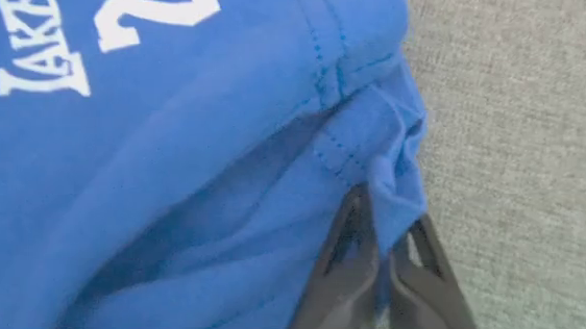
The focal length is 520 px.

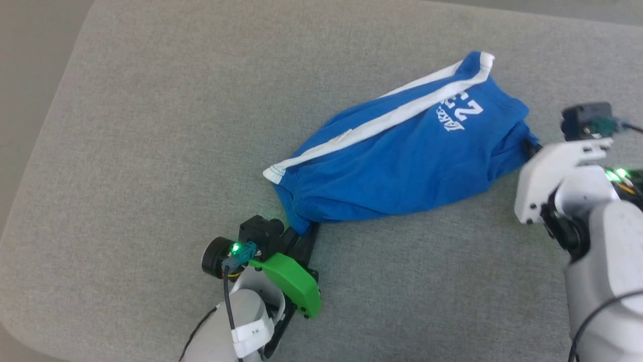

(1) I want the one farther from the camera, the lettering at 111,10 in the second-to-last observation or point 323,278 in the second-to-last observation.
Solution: the lettering at 111,10 in the second-to-last observation
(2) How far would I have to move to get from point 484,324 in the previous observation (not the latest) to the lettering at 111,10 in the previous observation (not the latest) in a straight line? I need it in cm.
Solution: 11 centimeters
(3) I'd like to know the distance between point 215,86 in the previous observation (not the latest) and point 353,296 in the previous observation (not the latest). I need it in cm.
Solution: 5 centimeters
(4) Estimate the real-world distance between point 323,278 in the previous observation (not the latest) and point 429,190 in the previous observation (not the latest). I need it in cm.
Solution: 5 centimeters
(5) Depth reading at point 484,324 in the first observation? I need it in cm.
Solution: 10 centimeters
